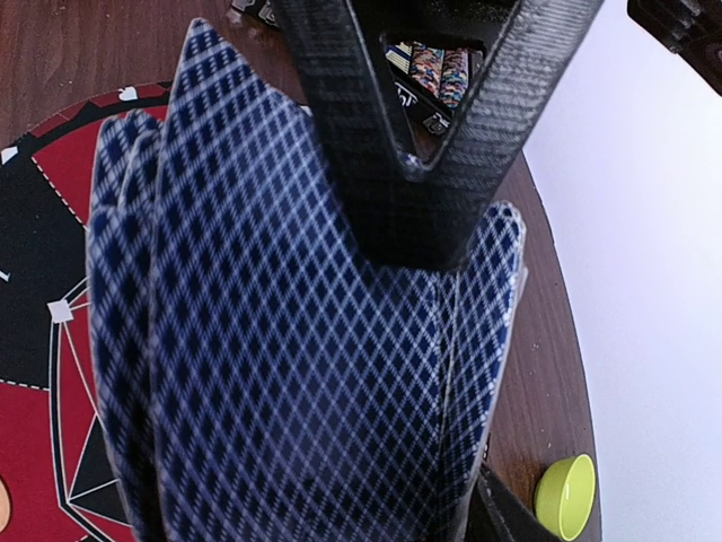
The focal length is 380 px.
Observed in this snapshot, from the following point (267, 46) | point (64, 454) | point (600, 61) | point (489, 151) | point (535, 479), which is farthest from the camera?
point (600, 61)

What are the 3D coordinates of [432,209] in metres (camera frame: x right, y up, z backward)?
(0.010, 0.009, -0.057)

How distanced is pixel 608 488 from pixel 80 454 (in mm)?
753

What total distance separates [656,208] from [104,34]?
0.66 metres

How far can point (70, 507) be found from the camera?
0.14m

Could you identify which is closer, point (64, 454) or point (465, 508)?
point (465, 508)

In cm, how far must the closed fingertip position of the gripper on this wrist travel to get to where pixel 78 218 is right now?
21.4

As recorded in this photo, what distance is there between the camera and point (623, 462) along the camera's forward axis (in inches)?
19.45

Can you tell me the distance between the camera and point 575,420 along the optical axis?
0.49 m

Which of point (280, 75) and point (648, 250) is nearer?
point (280, 75)

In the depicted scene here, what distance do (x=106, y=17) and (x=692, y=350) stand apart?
77.5 centimetres

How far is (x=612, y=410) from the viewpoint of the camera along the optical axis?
1.673 feet

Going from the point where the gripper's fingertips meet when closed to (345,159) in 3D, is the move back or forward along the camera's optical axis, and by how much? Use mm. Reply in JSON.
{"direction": "back", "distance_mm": 37}

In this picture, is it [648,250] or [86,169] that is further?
[648,250]

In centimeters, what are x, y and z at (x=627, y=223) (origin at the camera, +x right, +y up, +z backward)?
(37.9, 6.4, -46.6)

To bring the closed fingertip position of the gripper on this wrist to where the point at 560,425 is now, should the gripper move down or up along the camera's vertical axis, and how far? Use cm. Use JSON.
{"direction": "down", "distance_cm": 16.5}

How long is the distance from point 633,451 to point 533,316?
0.34m

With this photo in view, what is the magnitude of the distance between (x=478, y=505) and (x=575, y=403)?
54.6 cm

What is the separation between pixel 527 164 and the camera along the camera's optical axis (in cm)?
56.5

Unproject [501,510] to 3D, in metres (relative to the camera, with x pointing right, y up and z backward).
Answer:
(0.027, -0.048, -0.062)

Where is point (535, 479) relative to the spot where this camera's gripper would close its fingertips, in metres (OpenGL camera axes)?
(0.209, -0.210, -0.305)

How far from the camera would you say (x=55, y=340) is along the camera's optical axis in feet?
0.53

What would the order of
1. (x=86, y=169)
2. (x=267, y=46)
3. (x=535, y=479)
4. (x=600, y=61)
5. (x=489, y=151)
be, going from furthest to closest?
(x=600, y=61) > (x=535, y=479) > (x=267, y=46) > (x=86, y=169) > (x=489, y=151)

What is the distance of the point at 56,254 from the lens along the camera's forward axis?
17.2 cm

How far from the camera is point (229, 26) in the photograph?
0.28 metres

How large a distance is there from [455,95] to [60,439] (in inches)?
18.24

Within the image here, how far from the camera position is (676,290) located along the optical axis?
0.42 metres
